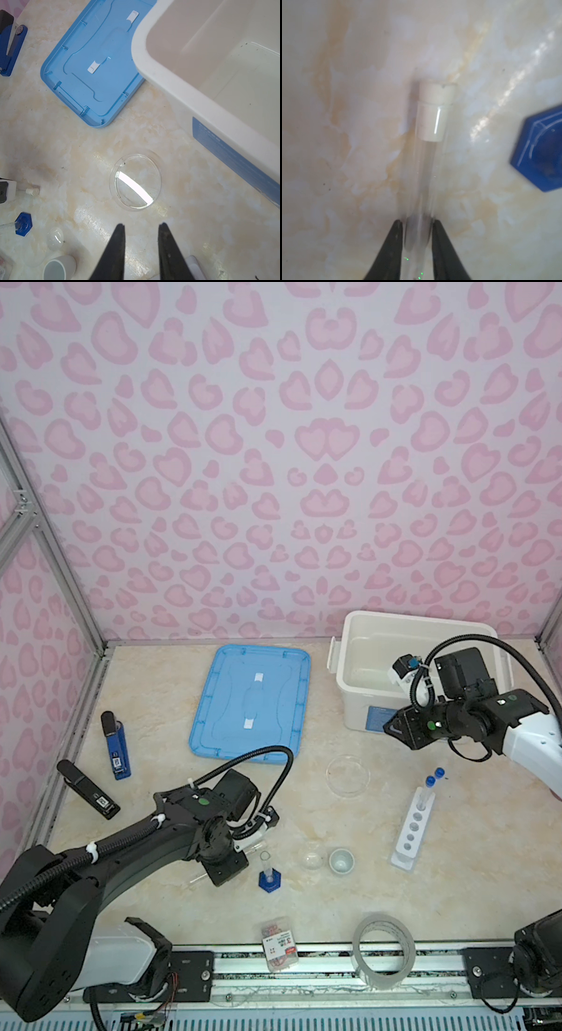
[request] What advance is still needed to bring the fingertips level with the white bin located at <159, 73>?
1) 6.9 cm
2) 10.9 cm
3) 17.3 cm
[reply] 1)
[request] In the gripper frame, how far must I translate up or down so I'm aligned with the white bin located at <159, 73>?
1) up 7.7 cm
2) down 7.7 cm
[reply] 1)
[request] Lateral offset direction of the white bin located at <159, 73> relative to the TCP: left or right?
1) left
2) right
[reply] 2)
